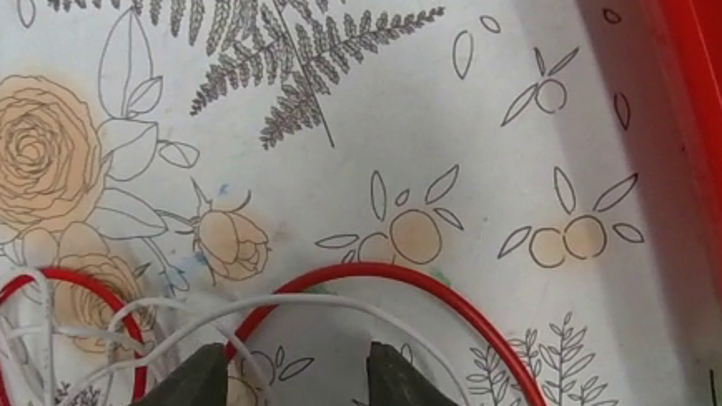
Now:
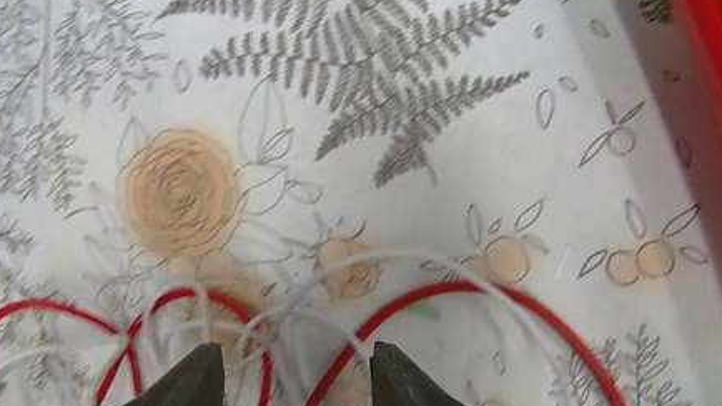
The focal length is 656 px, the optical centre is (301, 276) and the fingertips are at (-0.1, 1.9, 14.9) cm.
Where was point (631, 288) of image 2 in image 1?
[556, 272]
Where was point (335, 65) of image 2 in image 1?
out of view
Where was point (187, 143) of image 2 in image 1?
[36, 93]
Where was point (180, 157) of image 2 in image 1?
[29, 109]
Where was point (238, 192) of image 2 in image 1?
[101, 153]
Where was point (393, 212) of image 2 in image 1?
[284, 179]
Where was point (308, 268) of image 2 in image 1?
[186, 245]
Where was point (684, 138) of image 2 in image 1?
[623, 94]
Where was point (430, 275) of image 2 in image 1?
[327, 254]
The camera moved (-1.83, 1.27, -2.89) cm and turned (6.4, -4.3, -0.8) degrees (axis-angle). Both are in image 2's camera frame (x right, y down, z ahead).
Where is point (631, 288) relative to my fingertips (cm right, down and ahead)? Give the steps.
Match in image 1: (556, 272)
Lens distortion: small
Without the rotation = (556, 272) rotated by (-6.4, 4.3, 0.8) degrees = (616, 351)
Disparity in y = 351 - 288 = 63 px
Pixels from centre = 351 - 276 = 75 px
Depth = (focal length * move down - pixels from centre * move ahead) / disparity = (656 * 1.27 - 75 * (-2.89)) / 63 = (833.12 - (-216.75)) / 63 = 1049.87 / 63 = 16.7 cm
Right of the camera = (x - centre x) * depth / focal length = (631 - 301) * 16.7 / 656 = 8.4 cm
Down from the camera = (y - centre y) * depth / focal length = (288 - 276) * 16.7 / 656 = 0.3 cm
From the fingertips = (right, down, depth) - fingertips = (8.4, 0.3, 16.7) - (-0.1, 1.9, 14.9) = (8.5, -1.6, 1.8) cm
Would the fingertips close on that exact spot? no
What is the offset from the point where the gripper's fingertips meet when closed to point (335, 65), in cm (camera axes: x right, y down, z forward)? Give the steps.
Match in image 1: out of view, so can't triangulate
Depth by eye ~ 18.6 cm
Right of the camera = (x - centre x) * depth / focal length = (335 - 301) * 18.6 / 656 = 1.0 cm
Down from the camera = (y - centre y) * depth / focal length = (65 - 276) * 18.6 / 656 = -6.0 cm
From the fingertips = (right, down, depth) - fingertips = (1.0, -6.0, 18.6) - (-0.1, 1.9, 14.9) = (1.1, -7.9, 3.7) cm
Would the fingertips close on that exact spot? no
